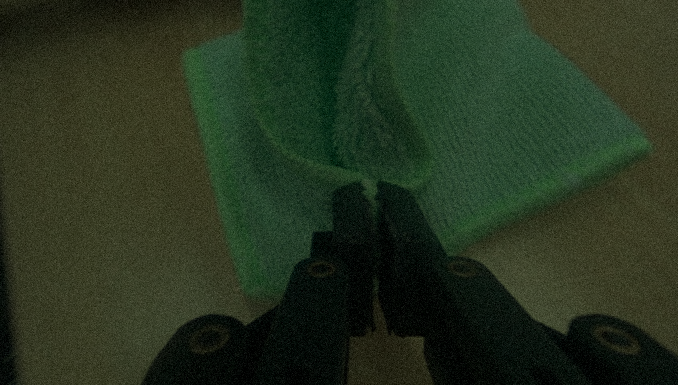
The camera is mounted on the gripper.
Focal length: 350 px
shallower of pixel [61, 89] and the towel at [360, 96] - The towel at [360, 96].
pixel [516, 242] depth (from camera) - 10.6 centimetres.
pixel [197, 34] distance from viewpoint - 18.2 centimetres.
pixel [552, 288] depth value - 10.6 centimetres.
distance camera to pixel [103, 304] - 12.6 centimetres.
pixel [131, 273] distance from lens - 13.0 centimetres.
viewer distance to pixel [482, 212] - 9.4 centimetres.
